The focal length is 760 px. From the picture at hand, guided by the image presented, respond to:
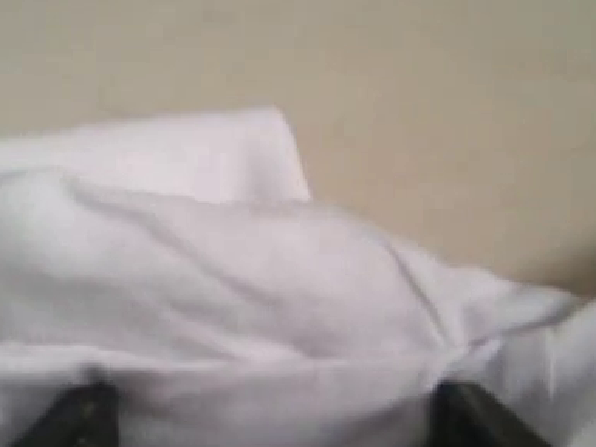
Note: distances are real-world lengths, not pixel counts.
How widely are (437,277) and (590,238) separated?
30 millimetres

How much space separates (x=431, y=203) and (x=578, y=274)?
0.092 ft

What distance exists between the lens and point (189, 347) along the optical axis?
11.8cm

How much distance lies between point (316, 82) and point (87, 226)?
5.0 centimetres

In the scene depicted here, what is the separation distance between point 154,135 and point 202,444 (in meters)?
0.051

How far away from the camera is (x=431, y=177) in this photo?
13.8 centimetres

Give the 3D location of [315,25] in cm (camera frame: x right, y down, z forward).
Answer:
(0.3, -3.6, 14.1)

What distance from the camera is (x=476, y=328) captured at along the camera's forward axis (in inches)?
4.90

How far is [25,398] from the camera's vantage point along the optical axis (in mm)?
114

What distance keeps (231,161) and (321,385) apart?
0.133 ft

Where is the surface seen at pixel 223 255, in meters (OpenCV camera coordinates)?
(-0.012, 0.005, 0.118)

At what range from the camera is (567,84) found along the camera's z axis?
0.137m

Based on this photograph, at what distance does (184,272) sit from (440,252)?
4.7cm

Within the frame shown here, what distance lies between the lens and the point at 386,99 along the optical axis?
0.456 ft

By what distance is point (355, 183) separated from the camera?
5.45 inches

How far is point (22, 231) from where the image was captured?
11.4cm

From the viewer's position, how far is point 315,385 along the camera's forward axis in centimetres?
11.8

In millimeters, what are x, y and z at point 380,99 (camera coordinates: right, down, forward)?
(15, -22, 139)
